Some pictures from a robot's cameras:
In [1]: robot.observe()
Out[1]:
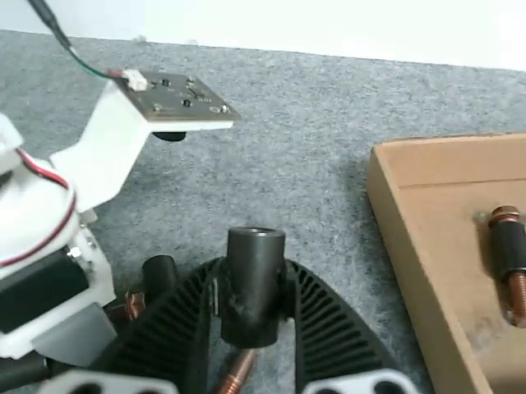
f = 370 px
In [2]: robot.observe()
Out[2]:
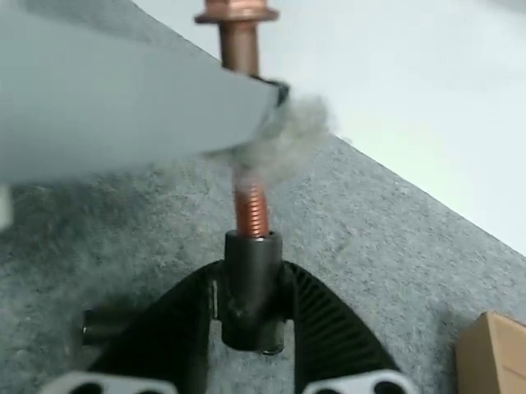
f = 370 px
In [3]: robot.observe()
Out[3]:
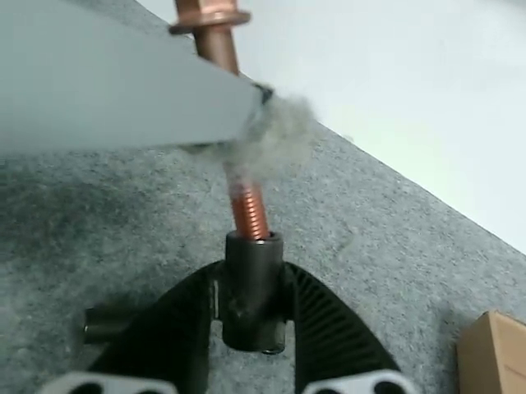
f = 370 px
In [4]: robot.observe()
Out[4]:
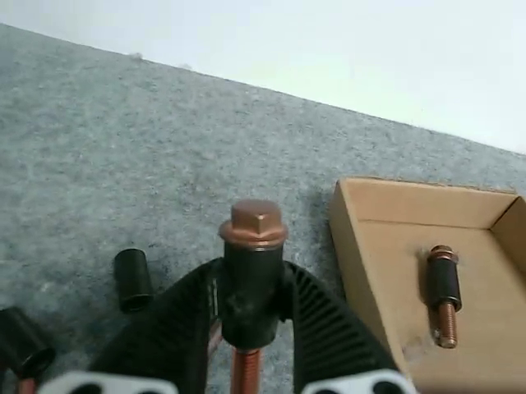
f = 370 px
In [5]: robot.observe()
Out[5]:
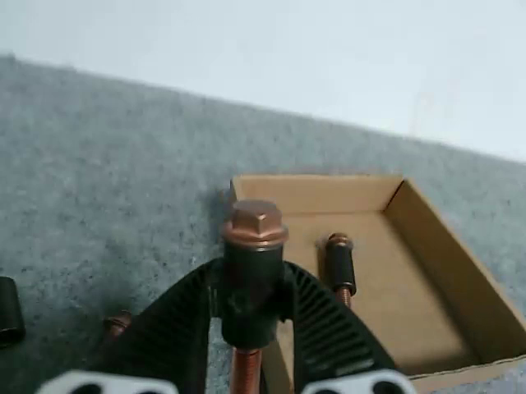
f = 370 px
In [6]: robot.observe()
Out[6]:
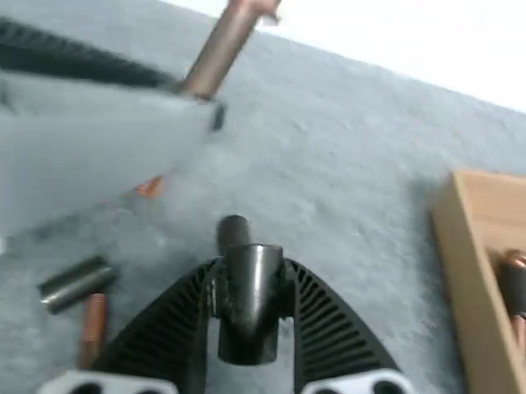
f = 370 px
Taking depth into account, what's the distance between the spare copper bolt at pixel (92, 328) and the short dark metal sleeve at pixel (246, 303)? 0.109 m
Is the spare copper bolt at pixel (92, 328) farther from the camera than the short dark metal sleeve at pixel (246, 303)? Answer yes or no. yes
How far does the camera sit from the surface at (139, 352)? 0.082 m
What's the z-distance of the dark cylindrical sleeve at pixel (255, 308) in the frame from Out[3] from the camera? 0.115 m
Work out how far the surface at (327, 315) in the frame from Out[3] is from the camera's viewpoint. 0.101 m
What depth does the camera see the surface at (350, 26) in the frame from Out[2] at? 0.428 m
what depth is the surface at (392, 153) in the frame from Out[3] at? 0.458 m
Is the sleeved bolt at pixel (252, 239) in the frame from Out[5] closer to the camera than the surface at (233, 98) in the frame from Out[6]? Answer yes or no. yes
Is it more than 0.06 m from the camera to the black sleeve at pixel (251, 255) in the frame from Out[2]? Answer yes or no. yes
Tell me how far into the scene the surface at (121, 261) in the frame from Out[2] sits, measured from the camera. 0.233 m
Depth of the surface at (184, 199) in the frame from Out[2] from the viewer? 0.296 m
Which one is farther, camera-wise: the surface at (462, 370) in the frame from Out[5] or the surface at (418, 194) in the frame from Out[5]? the surface at (418, 194) in the frame from Out[5]
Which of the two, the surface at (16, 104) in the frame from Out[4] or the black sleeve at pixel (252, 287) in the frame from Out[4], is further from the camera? the surface at (16, 104) in the frame from Out[4]
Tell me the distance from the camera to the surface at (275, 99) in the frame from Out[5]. 0.440 m
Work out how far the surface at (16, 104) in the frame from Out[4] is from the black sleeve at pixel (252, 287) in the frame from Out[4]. 0.342 m
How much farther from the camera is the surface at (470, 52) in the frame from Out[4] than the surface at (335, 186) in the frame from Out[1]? 0.118 m
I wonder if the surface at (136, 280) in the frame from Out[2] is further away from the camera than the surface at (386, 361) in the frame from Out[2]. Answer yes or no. yes
